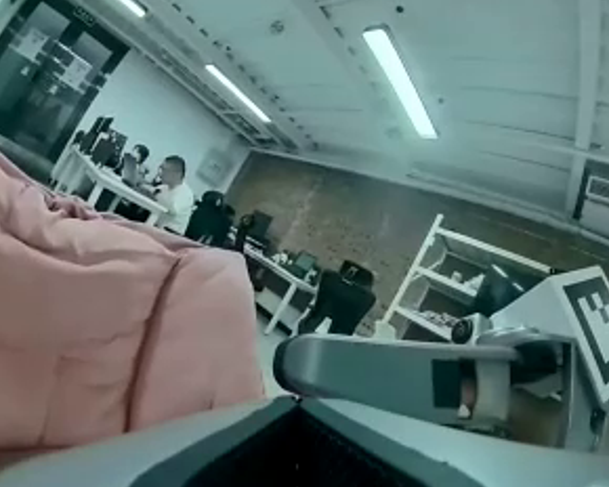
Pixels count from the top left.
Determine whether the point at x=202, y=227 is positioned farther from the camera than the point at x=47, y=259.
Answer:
yep
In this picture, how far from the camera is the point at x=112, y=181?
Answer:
approximately 220 cm
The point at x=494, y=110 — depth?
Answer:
approximately 253 cm
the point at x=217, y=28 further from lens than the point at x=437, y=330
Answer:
yep
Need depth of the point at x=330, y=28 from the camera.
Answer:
approximately 263 cm
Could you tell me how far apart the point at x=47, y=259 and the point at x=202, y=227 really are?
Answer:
approximately 302 cm
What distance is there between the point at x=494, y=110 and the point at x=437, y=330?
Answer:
approximately 206 cm
